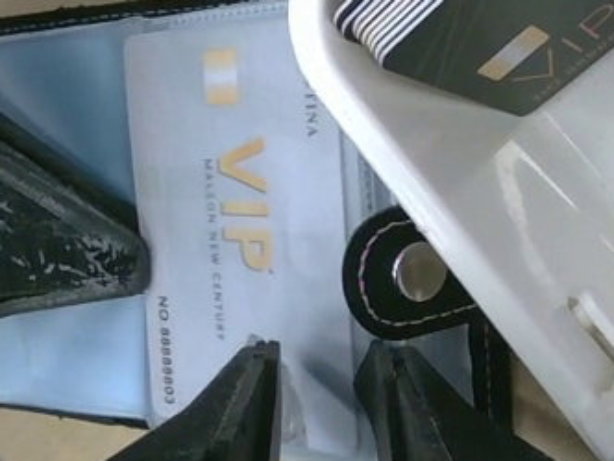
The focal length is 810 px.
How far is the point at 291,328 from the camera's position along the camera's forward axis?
0.163 metres

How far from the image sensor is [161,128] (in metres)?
0.174

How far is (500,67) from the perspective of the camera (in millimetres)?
125

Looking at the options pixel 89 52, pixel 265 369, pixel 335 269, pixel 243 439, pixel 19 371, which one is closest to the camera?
pixel 243 439

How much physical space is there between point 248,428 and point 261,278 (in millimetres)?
60

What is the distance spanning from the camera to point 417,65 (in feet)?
0.364

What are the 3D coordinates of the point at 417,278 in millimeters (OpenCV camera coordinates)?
(19, 8, 141)

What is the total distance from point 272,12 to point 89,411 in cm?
11.3

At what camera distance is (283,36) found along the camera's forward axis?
154 mm

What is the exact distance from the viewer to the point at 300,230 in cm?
15.9

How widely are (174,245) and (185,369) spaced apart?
28mm

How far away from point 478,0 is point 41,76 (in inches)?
4.94

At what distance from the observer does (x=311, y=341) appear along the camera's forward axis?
161mm

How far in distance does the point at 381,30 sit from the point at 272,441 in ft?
0.229

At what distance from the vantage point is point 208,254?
0.172 metres

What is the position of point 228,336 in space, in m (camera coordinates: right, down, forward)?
(-0.016, 0.022, 0.172)

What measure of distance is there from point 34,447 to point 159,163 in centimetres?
11.5

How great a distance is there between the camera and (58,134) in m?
0.193

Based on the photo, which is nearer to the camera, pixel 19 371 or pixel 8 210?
pixel 8 210

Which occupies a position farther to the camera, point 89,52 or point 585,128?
point 89,52

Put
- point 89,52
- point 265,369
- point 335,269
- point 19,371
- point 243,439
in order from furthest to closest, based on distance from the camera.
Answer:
point 19,371, point 89,52, point 335,269, point 265,369, point 243,439

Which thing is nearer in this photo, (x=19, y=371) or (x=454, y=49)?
(x=454, y=49)

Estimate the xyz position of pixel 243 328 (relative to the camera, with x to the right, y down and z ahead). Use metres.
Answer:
(-0.013, 0.020, 0.170)
